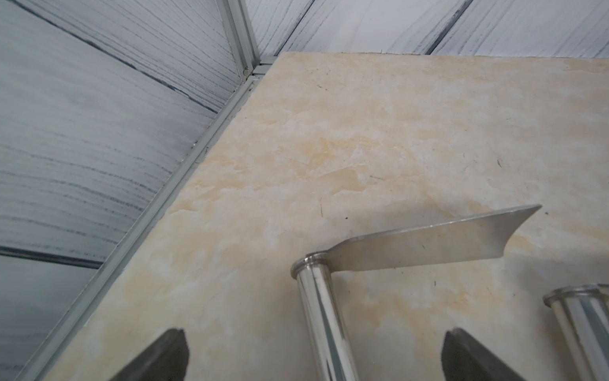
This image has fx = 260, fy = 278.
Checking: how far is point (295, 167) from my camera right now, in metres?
0.24m

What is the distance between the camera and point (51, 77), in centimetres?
24cm

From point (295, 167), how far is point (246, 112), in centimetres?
10cm

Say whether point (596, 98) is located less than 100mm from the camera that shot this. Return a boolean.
false

